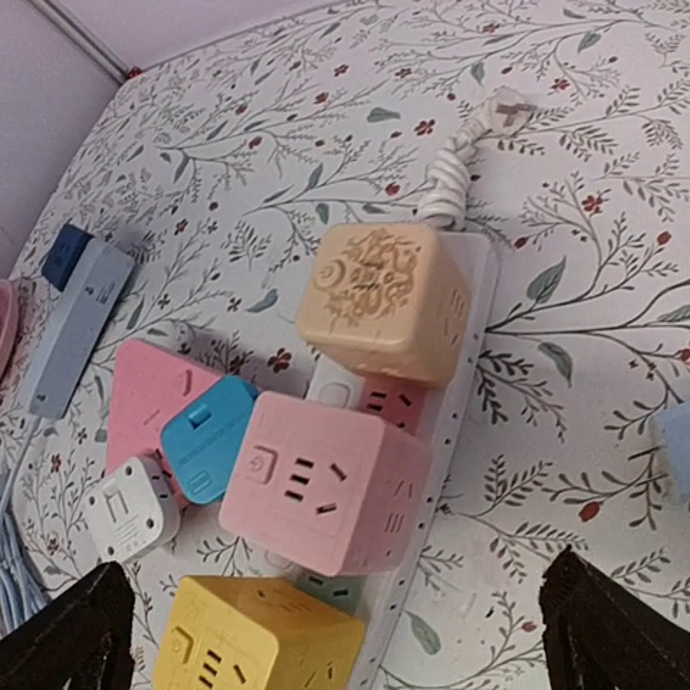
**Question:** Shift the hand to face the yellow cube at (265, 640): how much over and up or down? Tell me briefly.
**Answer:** Approximately 2.5 centimetres to the left and 7.0 centimetres down.

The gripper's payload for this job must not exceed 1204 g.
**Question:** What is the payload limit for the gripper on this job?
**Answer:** 1204 g

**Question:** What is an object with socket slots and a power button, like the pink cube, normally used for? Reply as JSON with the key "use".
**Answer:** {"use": "plugging in electrical devices to supply them with power"}

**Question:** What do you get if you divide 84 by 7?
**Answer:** Dividing 84 by 7 gives 12.

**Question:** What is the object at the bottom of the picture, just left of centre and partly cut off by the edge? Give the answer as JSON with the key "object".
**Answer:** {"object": "yellow cube with socket slots"}

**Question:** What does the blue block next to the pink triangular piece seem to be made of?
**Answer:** It seems to be made of plastic.

